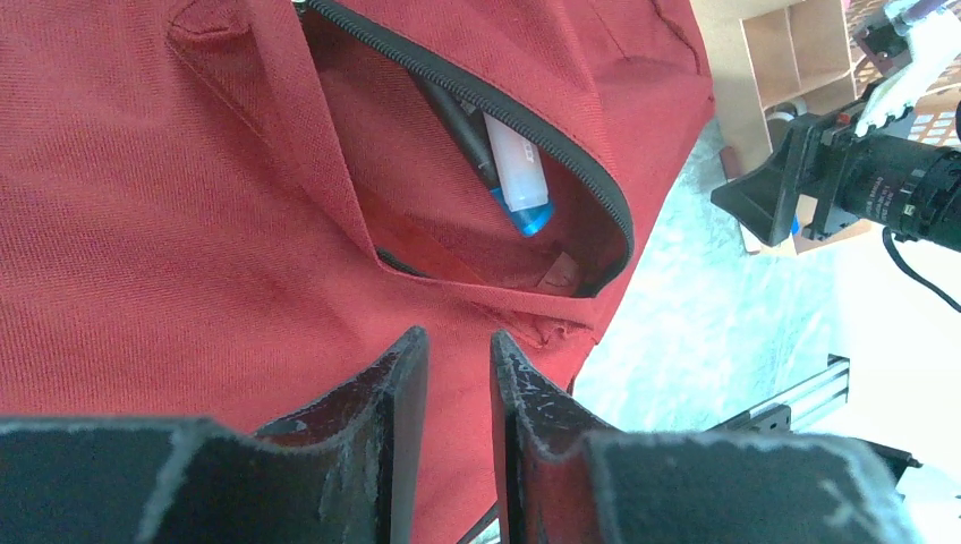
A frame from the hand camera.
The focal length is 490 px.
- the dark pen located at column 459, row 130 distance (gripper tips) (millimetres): 114
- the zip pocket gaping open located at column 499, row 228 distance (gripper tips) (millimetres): 113
